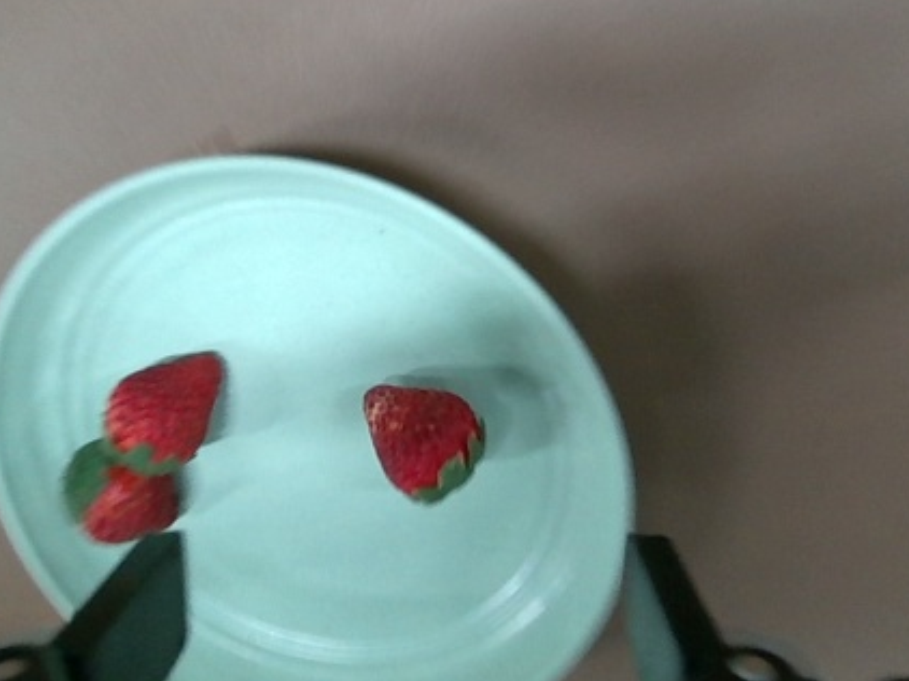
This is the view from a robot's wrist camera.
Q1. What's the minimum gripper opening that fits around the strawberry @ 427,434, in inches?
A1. 1.2 inches

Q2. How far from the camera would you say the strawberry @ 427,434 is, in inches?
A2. 8.9 inches

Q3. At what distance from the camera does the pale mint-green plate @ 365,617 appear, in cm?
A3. 27.5 centimetres

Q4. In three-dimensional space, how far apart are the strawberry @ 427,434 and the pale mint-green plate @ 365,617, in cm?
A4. 9.0 centimetres

